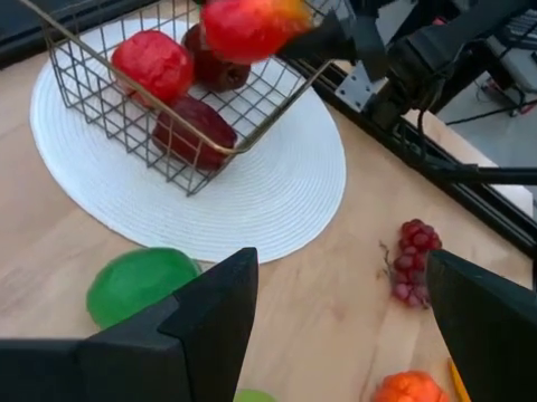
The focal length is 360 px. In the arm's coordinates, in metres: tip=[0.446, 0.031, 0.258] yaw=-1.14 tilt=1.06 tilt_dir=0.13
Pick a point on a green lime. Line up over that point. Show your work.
Green lime: pixel (143, 275)
Spot straight below the gripper: (174, 393)
Error right in the picture ~ -0.049 m
Error up in the picture ~ 0.069 m
Picture right, in the arm's axes = (cos(yaw), sin(yaw)) = (cos(-1.14), sin(-1.14)) = (0.418, -0.909)
Picture up, in the arm's axes = (-sin(yaw), cos(yaw)) = (0.909, 0.418)
Move = error right * picture right + error up * picture up = -0.049 * (0.418, -0.909) + 0.069 * (0.909, 0.418) = (0.042, 0.073) m
New position = tip + move = (0.446, 0.031) + (0.042, 0.073) = (0.488, 0.104) m
Distance to move = sqrt(0.042**2 + 0.073**2) = 0.084 m
Lined up to begin with (within 0.02 m)? 0.084 >= 0.02, so no
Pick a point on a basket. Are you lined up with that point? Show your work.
Basket: pixel (245, 112)
Spot straight below the gripper: (174, 393)
Error right in the picture ~ 0.019 m
Error up in the picture ~ 0.335 m
Picture right, in the arm's axes = (cos(yaw), sin(yaw)) = (cos(-1.14), sin(-1.14)) = (0.418, -0.909)
Picture up, in the arm's axes = (-sin(yaw), cos(yaw)) = (0.909, 0.418)
Move = error right * picture right + error up * picture up = 0.019 * (0.418, -0.909) + 0.335 * (0.909, 0.418) = (0.312, 0.123) m
New position = tip + move = (0.446, 0.031) + (0.312, 0.123) = (0.758, 0.154) m
Distance to move = sqrt(0.312**2 + 0.123**2) = 0.335 m
Lined up (within 0.02 m)? 0.335 >= 0.02, so no
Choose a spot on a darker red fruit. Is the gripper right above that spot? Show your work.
Darker red fruit: pixel (220, 76)
Spot straight below the gripper: (174, 393)
Error right in the picture ~ -0.027 m, ignoring height (the point only appears right of the landing spot because of the viewpoint)
Error up in the picture ~ 0.324 m
Picture right, in the arm's axes = (cos(yaw), sin(yaw)) = (cos(-1.14), sin(-1.14)) = (0.418, -0.909)
Picture up, in the arm's axes = (-sin(yaw), cos(yaw)) = (0.909, 0.418)
Move = error right * picture right + error up * picture up = -0.027 * (0.418, -0.909) + 0.324 * (0.909, 0.418) = (0.283, 0.160) m
New position = tip + move = (0.446, 0.031) + (0.283, 0.160) = (0.729, 0.191) m
Distance to move = sqrt(0.283**2 + 0.160**2) = 0.325 m
Lined up (within 0.02 m)? 0.325 >= 0.02, so no
